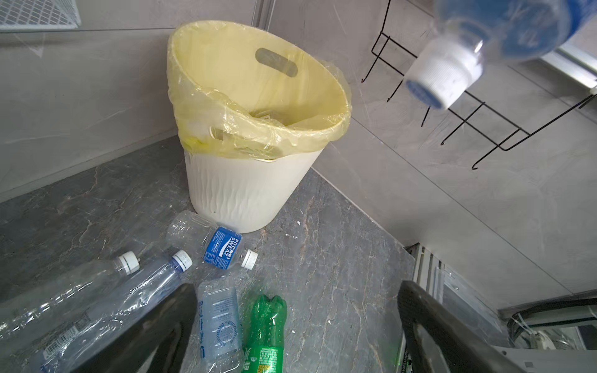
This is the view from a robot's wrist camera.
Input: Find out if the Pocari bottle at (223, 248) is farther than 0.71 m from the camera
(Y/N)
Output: N.
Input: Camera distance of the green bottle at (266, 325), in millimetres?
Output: Estimated at 333 mm.
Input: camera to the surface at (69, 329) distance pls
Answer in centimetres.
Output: Its depth is about 28.0 cm.
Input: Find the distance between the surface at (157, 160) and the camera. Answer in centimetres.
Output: Somewhere near 48.5 cm.
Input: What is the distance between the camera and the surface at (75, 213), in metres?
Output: 0.369 m, roughly.
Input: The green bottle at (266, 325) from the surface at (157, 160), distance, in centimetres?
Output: Roughly 40.8 cm in a straight line.
